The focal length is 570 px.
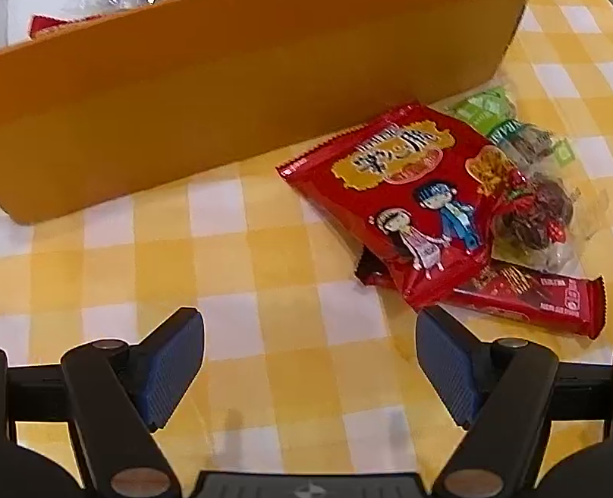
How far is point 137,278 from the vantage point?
0.267m

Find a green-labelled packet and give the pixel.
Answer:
(497, 121)

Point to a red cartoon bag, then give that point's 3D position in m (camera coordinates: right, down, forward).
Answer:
[410, 193], at (0.046, -0.024, 0.251)

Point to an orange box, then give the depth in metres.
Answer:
(224,102), 0.253 metres

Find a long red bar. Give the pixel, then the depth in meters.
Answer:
[527,296], 0.255 meters

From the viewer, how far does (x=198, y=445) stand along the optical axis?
23.5 centimetres

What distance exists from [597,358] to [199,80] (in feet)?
0.761

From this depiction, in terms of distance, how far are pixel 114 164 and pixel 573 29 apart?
0.330 meters

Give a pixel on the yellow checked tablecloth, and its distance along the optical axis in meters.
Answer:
[125,285], 0.265 meters

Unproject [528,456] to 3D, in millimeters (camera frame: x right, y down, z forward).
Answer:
(29, 29, 69)

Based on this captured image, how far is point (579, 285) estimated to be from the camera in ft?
0.846

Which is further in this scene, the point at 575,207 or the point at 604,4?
the point at 604,4

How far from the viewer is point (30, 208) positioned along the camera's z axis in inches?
10.37

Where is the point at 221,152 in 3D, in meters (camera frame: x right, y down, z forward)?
(-0.043, -0.049, 0.286)

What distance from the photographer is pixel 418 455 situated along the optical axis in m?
0.237

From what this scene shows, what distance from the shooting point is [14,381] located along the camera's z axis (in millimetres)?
90

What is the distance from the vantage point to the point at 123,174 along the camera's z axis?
270 mm

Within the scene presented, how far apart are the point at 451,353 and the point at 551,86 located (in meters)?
0.279

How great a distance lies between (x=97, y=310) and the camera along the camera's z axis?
0.258 m

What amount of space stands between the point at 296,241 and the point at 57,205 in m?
0.123

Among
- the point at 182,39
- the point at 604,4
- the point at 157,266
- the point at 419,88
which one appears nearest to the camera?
the point at 182,39

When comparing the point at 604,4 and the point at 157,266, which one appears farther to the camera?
the point at 604,4
